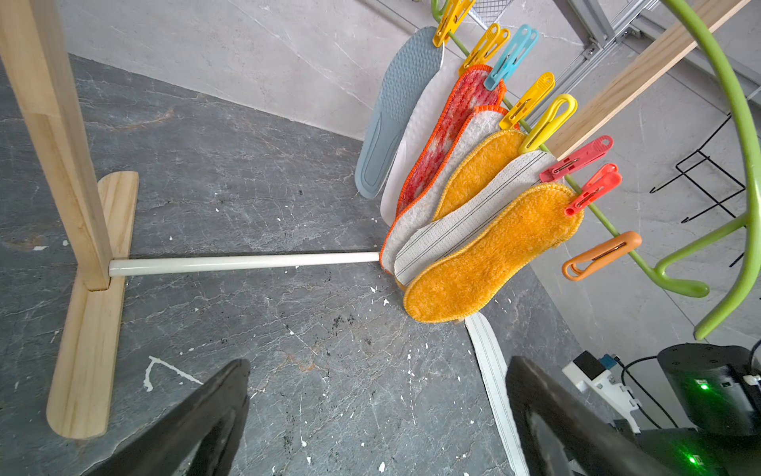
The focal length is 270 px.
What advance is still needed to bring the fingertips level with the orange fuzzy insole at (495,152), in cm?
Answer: About 21.4 centimetres, forward only.
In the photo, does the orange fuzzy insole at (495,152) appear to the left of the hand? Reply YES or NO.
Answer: NO
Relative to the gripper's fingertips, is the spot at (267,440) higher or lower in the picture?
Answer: In the picture, the spot at (267,440) appears lower than the gripper's fingertips.
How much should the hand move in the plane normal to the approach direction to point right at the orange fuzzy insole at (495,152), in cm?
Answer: You'd move 11.9 centimetres to the right and 2.9 centimetres up.
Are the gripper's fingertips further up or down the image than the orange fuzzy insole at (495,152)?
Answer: In the image, the gripper's fingertips appear further down.
